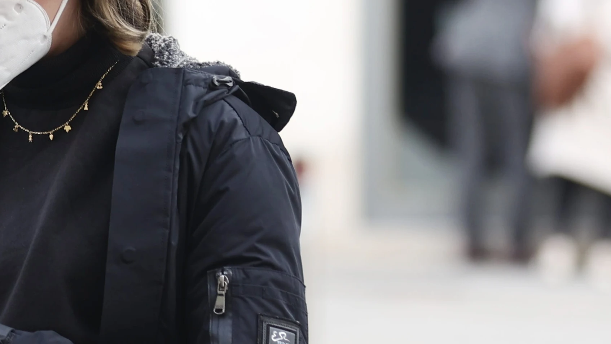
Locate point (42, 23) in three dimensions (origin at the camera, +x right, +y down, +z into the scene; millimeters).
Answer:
(-357, -202, 3638)

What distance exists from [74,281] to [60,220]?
0.09 meters

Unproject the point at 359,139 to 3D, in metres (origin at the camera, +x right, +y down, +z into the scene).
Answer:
(0.38, -0.23, 18.79)

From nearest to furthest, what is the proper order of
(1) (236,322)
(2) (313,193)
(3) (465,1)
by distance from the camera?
1. (1) (236,322)
2. (2) (313,193)
3. (3) (465,1)

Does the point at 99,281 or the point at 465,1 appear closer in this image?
the point at 99,281

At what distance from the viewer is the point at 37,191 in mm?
3593

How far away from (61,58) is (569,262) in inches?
517

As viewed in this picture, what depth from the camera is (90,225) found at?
3.51m

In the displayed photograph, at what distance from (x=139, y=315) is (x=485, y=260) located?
552 inches

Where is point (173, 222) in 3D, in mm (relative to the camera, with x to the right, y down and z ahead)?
(-170, 66, 3464)

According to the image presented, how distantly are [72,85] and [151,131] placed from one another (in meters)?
0.19

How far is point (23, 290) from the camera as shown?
3476 mm

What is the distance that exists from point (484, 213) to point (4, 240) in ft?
45.7

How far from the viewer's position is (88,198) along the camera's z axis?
3.55 m

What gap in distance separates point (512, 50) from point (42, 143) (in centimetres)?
1299

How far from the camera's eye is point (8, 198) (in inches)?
143

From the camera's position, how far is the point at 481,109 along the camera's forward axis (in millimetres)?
17205

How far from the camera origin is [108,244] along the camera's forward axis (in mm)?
3438

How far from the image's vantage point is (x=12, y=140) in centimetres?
371

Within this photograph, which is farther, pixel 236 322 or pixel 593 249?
pixel 593 249

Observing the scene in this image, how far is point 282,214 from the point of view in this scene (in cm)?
352

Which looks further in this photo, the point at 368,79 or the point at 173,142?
the point at 368,79

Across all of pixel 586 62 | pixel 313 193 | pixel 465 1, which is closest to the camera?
pixel 313 193
